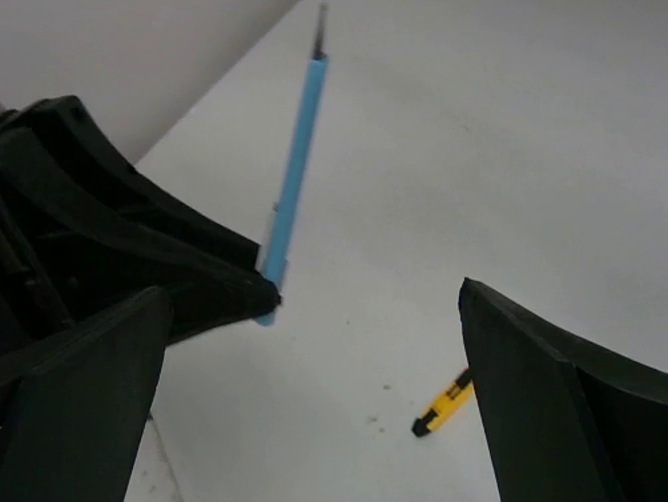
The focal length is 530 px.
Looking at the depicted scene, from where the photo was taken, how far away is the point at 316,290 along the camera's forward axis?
0.503 m

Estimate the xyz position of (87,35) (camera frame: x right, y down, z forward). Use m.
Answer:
(-0.323, -0.282, 0.670)

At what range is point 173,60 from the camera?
745 millimetres

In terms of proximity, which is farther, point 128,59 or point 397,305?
point 128,59

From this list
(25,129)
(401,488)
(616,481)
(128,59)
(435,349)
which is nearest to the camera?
(616,481)

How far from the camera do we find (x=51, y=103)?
0.684 ft

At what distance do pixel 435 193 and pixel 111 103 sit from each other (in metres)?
0.509

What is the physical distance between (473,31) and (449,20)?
0.132 feet

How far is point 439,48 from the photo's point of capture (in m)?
0.564

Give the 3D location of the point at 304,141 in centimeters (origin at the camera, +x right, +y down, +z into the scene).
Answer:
(-1.1, -4.1, 19.6)

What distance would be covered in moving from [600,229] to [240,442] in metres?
0.347

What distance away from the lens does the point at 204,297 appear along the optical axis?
0.734 feet

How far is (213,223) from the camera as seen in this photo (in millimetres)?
237

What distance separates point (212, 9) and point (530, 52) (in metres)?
0.456

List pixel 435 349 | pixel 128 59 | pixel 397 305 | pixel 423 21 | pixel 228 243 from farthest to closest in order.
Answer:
pixel 128 59 > pixel 423 21 > pixel 397 305 > pixel 435 349 > pixel 228 243

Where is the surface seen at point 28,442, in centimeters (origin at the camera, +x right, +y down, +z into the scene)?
(-4.7, 3.0, 8.2)

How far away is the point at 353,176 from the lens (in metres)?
0.543

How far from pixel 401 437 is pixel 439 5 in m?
0.471

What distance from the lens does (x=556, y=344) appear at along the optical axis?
0.320 ft

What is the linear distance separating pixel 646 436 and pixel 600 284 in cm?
35.2

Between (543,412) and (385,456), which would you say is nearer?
(543,412)

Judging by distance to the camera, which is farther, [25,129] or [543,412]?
[25,129]

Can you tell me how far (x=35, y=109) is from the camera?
0.203m
